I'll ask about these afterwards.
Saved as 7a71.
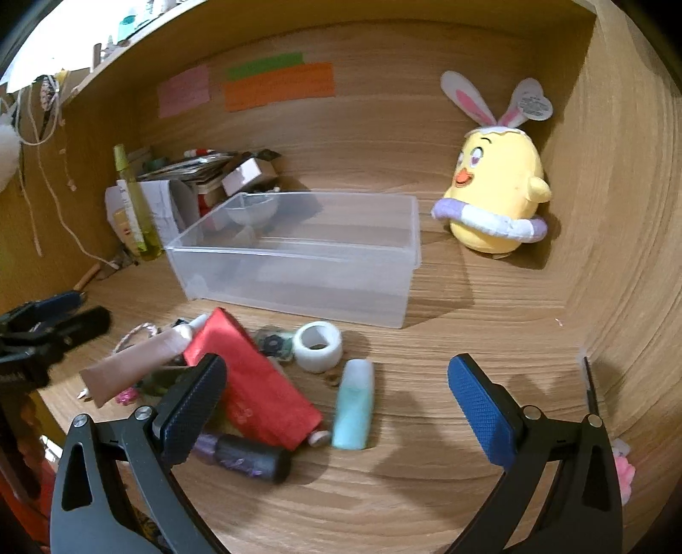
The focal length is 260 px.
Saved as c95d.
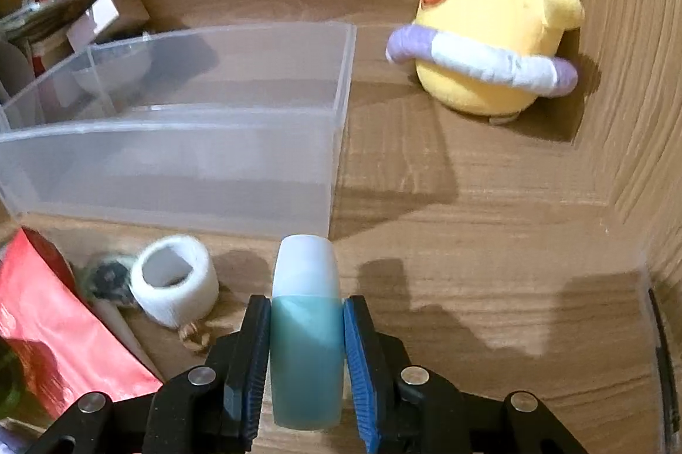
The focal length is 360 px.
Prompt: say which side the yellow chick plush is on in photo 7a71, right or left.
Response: Right.

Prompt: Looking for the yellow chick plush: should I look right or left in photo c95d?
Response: Right.

